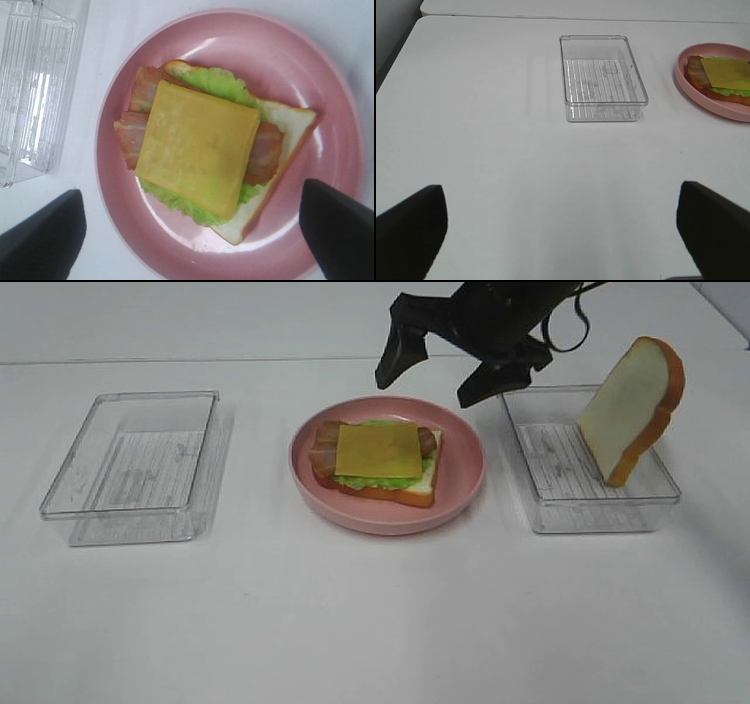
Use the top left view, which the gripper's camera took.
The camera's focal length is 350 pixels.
97mm — is the cheese at (199,148) closer than that to the camera? (Y/N) Answer: N
900mm — is the spot at (26,62) closer than that to the camera? (Y/N) Answer: Y
460mm — is the spot at (238,220) closer than that to the camera? (Y/N) Answer: Y
100mm — is the spot at (263,84) closer than that to the camera? (Y/N) Answer: N
100mm — is the spot at (184,144) closer than that to the camera? (Y/N) Answer: N
400mm — is the spot at (293,71) closer than that to the camera? (Y/N) Answer: Y
Estimate the camera's range to the spot at (107,16). Answer: 318mm
Camera distance of the spot at (137,270)? Answer: 294mm
